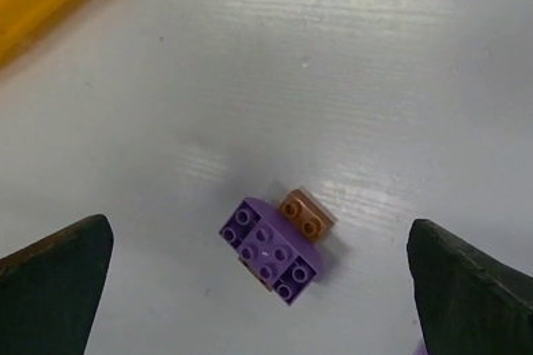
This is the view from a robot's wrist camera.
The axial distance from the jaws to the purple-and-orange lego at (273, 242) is 3.4 inches.
